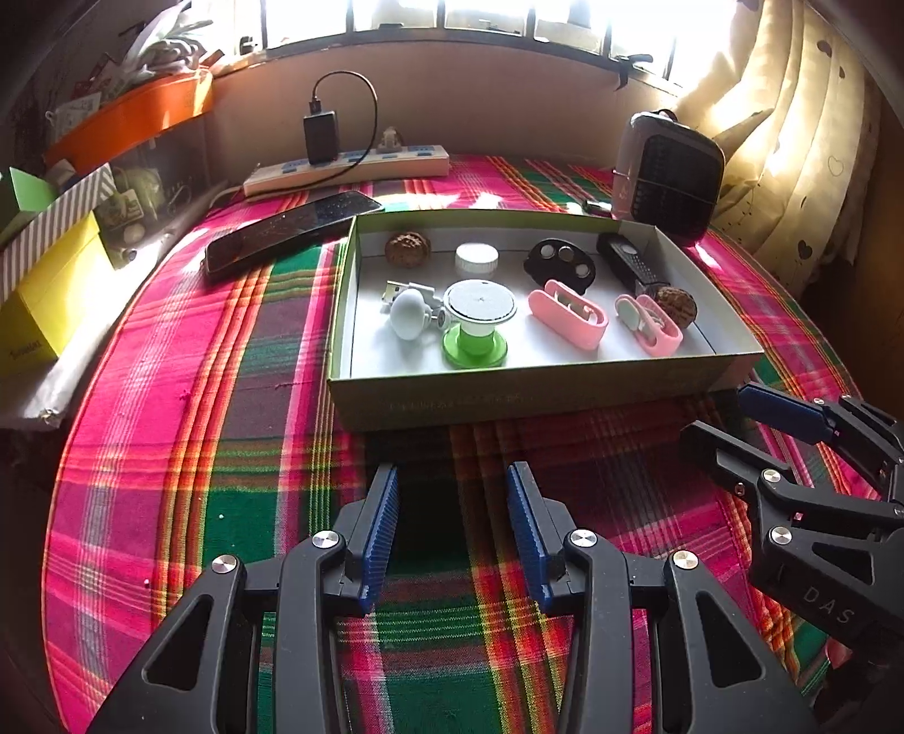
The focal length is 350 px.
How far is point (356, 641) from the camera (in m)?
0.095
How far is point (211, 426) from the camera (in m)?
0.146
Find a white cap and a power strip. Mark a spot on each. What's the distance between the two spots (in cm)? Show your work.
White cap: at (475, 258), depth ≈ 20.4 cm
Power strip: at (416, 161), depth ≈ 34.8 cm
Difference in the image plane ≈ 19.3 cm
Depth difference = 34.8 - 20.4 = 14.4 cm
Total distance = √(difference in the image plane² + depth difference²) = √(19.3² + 14.4²) = 24.1 cm
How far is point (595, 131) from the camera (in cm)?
44.7
